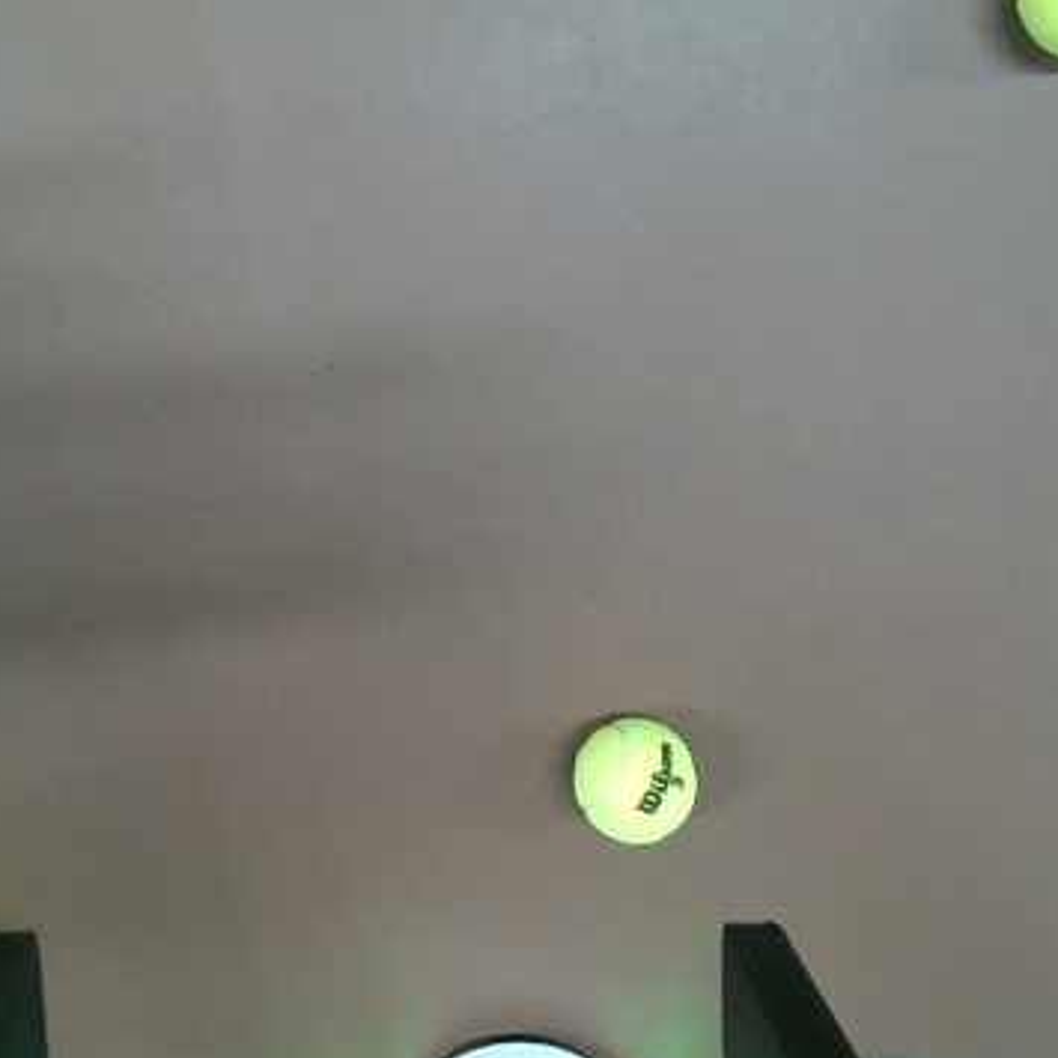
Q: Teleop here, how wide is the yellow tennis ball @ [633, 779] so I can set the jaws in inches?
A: It's about 2.7 in across.
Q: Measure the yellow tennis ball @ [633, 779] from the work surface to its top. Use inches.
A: I'd say 2.2 in.
